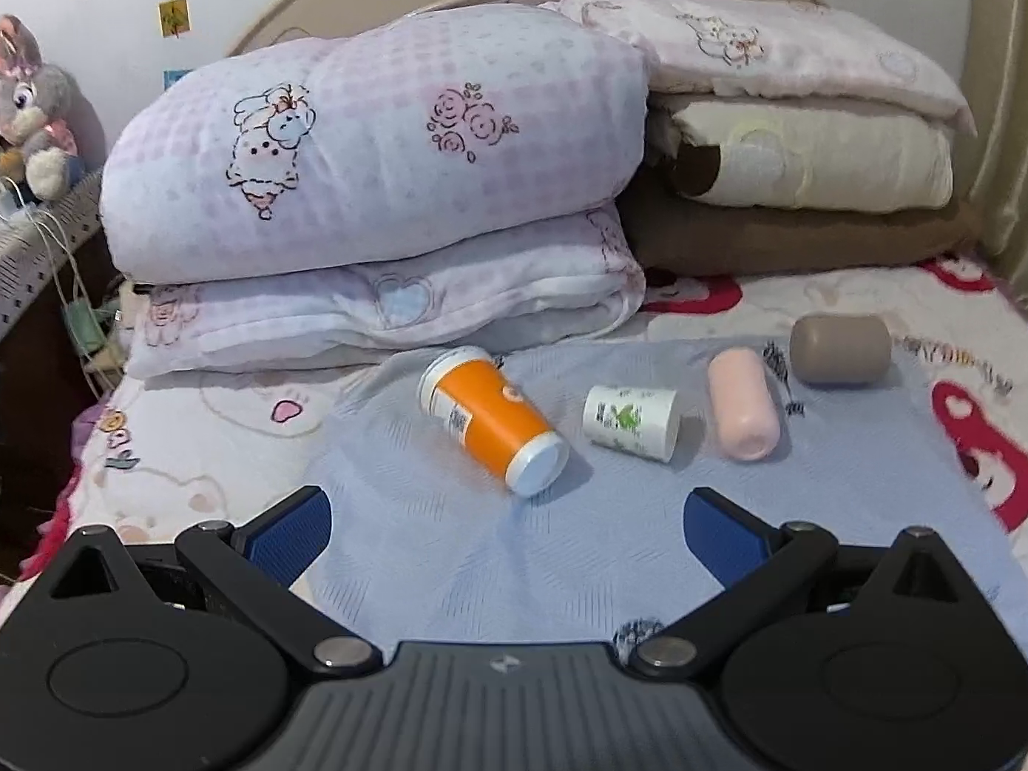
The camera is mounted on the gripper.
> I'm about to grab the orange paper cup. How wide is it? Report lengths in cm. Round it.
around 7 centimetres
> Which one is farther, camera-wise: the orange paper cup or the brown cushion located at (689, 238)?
the brown cushion
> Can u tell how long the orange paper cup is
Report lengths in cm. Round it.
around 15 centimetres
